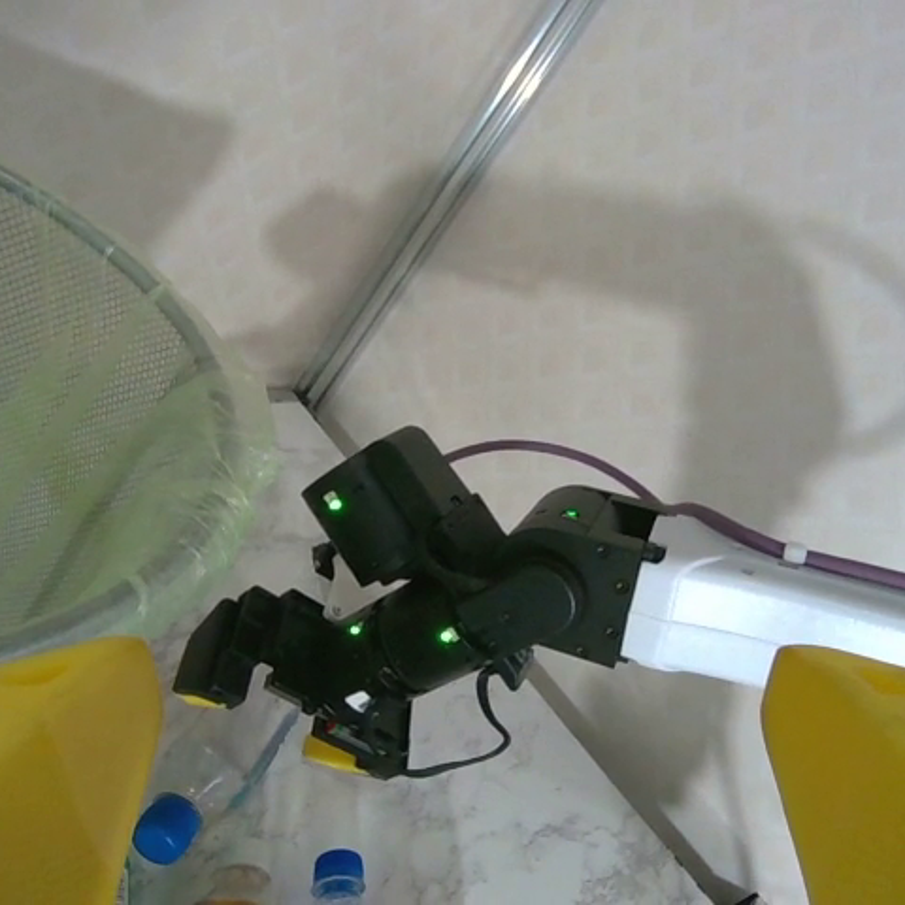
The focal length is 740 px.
Input: For a viewer looking at a mirror reflection of this photo, which item sits on the right-hand side, the bottle at 340,866 or the cap at 168,824?
Output: the cap
Input: Right or left: which direction should I push the cap at 168,824 to close its gap with the photo's centre line?
Output: right
